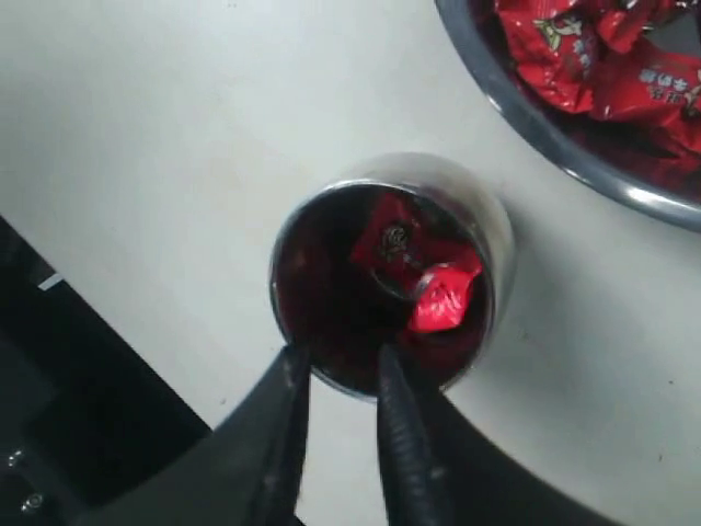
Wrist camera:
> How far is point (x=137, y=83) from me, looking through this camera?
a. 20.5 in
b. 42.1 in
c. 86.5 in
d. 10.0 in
d. 10.0 in
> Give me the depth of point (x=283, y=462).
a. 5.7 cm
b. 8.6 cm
b. 8.6 cm
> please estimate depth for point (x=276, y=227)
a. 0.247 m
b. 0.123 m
a. 0.247 m
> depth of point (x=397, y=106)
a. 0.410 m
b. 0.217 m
b. 0.217 m
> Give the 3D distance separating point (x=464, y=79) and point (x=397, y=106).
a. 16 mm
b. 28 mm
b. 28 mm
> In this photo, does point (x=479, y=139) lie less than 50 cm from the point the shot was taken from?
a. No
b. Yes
b. Yes
